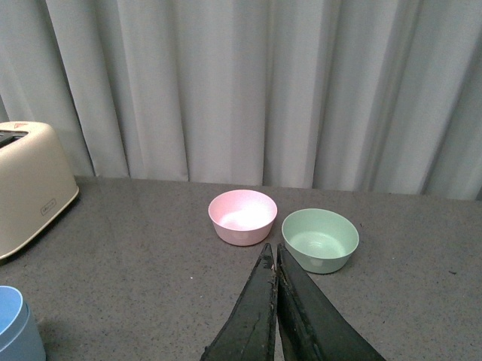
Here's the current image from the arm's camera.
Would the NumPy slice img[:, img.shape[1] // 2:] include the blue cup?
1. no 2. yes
1
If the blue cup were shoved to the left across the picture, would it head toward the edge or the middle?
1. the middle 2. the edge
2
